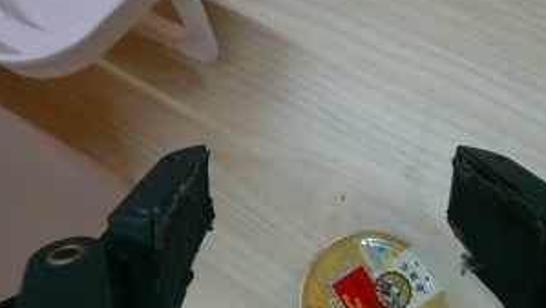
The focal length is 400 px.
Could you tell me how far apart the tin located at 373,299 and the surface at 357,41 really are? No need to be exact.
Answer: Estimated: 16 centimeters.
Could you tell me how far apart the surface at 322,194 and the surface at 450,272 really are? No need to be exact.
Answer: Estimated: 8 centimeters.
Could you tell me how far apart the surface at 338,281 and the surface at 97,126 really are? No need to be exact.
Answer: Estimated: 18 centimeters.
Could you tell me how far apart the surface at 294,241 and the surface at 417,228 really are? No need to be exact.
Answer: Estimated: 7 centimeters.
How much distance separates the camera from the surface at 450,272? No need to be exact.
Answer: Looks like 21 centimeters.
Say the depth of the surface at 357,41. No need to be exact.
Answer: Around 26 centimeters.
